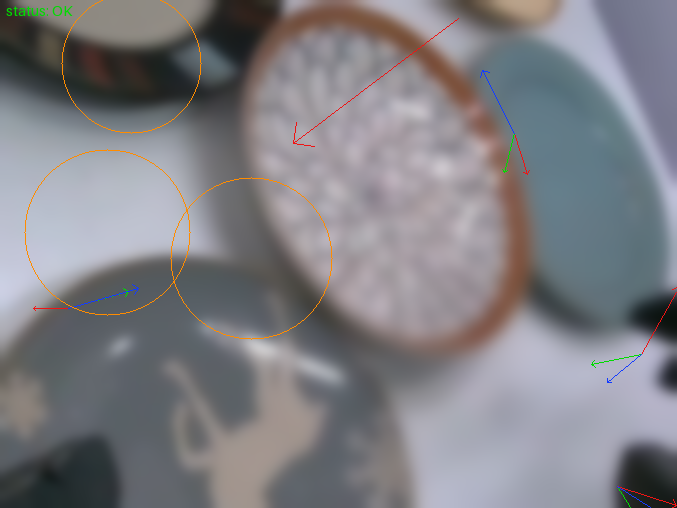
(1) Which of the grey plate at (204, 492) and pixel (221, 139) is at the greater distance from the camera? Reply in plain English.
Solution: Pixel (221, 139), it's more distant.
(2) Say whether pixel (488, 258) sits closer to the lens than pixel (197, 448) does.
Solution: no
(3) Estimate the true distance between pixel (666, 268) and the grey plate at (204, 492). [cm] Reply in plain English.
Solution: Best guess: 44.2 cm.
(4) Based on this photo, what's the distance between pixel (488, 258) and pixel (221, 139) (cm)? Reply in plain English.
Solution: Around 17.5 cm, point to point.
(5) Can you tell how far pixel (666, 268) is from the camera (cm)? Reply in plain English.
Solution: It's 69.6 cm away.
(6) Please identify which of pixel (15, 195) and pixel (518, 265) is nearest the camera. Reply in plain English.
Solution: That's pixel (15, 195).
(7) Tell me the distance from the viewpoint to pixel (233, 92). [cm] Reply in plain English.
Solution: Its depth is about 49.9 cm.
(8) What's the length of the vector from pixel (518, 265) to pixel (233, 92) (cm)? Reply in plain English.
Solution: Best guess: 19.3 cm.
